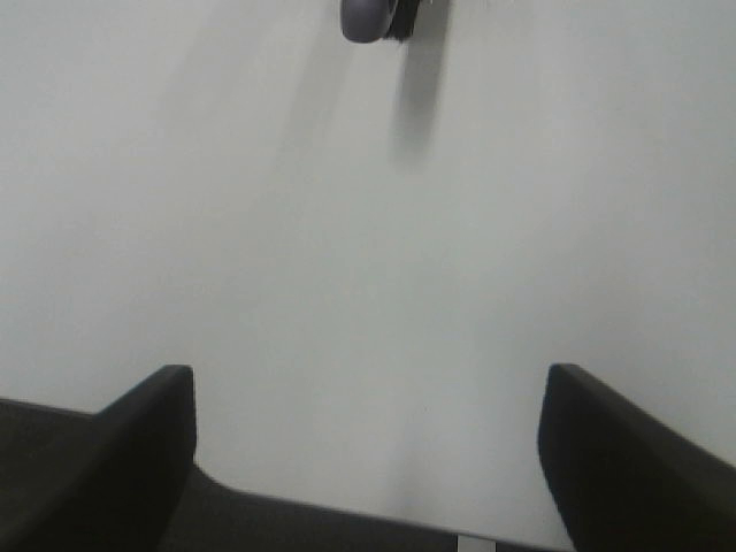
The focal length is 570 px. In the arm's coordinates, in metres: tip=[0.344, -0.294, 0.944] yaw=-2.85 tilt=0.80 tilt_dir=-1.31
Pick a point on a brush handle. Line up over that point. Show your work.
Brush handle: at (366, 20)
Spot straight below the gripper: (348, 476)
Offset right in the image ≈ 0.005 m
Offset up in the image ≈ 0.217 m
Image right, in the arm's axes = (cos(yaw), sin(yaw)) = (cos(-2.85), sin(-2.85)) = (-0.958, -0.287)
Image up, in the arm's axes = (-sin(yaw), cos(yaw)) = (0.287, -0.958)
Move = offset right × image right + offset up × image up = 0.005 × (-0.958, -0.287) + 0.217 × (0.287, -0.958) = (0.057, -0.209) m
New position = tip + move = (0.344, -0.294) + (0.057, -0.209) = (0.401, -0.503) m
Distance to move = √(0.057² + (-0.209)²) = 0.217 m
Lined up before the move (within 0.02 m)? 0.217 ≥ 0.02, so no
